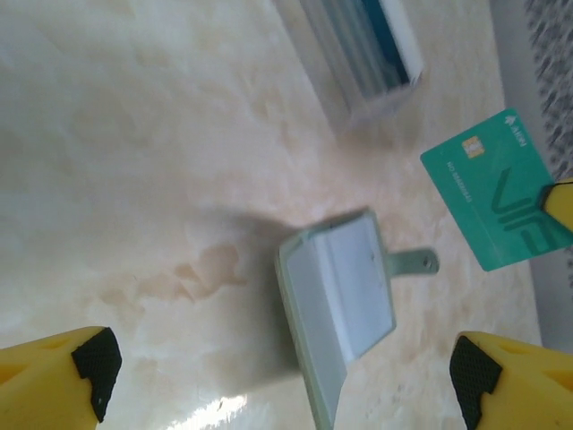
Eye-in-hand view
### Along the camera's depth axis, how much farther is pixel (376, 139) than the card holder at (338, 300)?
Approximately 6.8 centimetres.

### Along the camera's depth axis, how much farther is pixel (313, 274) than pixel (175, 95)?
Approximately 3.2 centimetres.

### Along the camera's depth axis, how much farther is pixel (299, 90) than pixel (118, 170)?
Approximately 8.9 centimetres.

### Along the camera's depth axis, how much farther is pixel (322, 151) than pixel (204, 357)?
Approximately 8.1 centimetres.

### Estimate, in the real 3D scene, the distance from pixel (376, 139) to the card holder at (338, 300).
Approximately 15.3 centimetres.

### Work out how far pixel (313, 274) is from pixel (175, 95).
Approximately 13.3 centimetres.

